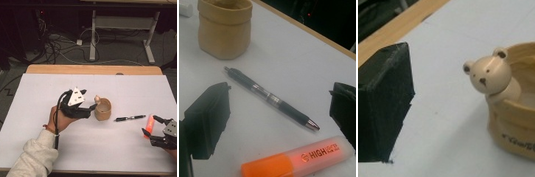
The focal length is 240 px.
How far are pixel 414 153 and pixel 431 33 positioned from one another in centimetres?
19.5

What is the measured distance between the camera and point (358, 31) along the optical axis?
188.8cm

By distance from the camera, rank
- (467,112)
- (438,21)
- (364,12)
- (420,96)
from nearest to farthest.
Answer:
(467,112)
(420,96)
(438,21)
(364,12)

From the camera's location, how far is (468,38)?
1.119 ft

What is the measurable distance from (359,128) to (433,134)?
178mm

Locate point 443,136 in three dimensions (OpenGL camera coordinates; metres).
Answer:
(-0.002, -0.047, -0.249)

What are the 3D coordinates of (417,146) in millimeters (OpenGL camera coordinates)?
(-27, -57, -251)

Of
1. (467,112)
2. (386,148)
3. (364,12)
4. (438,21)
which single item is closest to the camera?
(386,148)

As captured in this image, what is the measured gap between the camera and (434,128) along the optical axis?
259 mm

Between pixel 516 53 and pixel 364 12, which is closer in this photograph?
pixel 516 53

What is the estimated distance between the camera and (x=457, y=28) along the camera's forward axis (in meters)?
0.365

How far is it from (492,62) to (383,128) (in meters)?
0.087

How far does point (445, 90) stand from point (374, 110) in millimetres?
212

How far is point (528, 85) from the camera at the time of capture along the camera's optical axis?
0.661ft

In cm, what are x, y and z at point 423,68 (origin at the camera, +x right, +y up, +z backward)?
(-2.9, 2.6, -32.5)

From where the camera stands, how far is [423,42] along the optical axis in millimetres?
364

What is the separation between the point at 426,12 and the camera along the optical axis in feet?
1.472

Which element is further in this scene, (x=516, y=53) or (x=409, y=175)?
(x=409, y=175)

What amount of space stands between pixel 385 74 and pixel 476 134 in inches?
6.61

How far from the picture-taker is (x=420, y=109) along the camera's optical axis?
0.282 m

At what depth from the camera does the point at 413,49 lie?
360mm

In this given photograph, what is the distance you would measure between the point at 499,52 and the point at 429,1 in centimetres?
36.5
